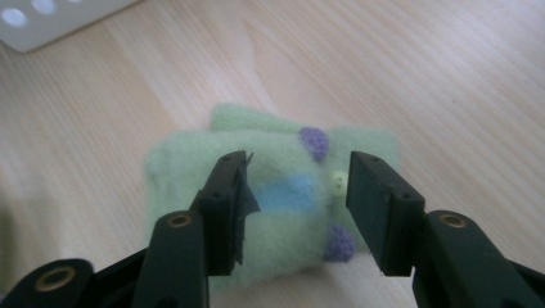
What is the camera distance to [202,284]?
0.162 ft

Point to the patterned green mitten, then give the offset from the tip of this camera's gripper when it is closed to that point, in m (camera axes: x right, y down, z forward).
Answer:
(193, 159), offset (-0.037, -0.004, -0.011)

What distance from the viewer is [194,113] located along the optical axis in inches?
6.01

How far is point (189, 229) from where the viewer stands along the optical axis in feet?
0.21

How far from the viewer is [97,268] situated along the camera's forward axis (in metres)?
0.12

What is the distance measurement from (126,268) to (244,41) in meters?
0.15

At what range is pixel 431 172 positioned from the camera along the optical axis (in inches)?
5.65

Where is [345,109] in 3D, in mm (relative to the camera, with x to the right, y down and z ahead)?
(41, -25, 156)

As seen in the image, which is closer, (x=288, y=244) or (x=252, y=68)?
(x=288, y=244)

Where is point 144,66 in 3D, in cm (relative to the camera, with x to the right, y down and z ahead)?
(-7.5, -5.1, 16.3)

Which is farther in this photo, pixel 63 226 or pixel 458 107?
pixel 458 107

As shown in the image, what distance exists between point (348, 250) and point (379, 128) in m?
0.08

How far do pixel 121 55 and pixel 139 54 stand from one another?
1.1 cm

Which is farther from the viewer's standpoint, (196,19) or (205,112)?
(196,19)

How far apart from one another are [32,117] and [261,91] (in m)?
0.12

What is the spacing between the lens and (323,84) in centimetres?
16.1

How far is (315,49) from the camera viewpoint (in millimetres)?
170

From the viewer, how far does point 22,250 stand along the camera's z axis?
0.413ft
